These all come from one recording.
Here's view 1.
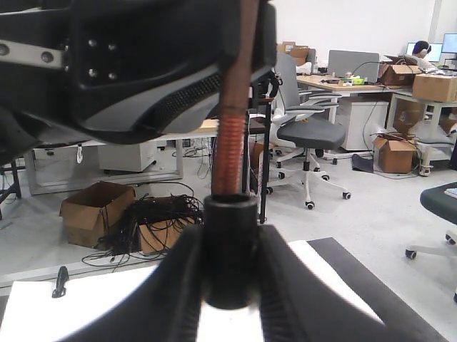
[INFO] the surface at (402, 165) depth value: 3.2 meters
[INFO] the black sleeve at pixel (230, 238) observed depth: 0.1 meters
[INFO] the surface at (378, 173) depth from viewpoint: 3.2 meters
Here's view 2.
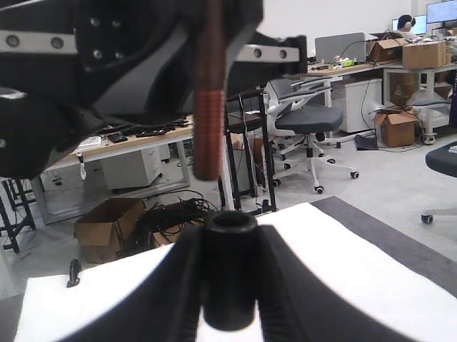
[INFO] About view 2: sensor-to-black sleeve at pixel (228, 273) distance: 0.1 meters
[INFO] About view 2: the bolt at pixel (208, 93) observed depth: 0.1 meters
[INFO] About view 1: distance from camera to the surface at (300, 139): 2.5 meters
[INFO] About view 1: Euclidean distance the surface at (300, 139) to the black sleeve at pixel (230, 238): 2.5 meters
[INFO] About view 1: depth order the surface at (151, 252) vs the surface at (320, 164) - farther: the surface at (320, 164)
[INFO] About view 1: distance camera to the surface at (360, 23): 4.5 meters
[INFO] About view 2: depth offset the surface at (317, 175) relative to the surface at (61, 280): 2.2 meters
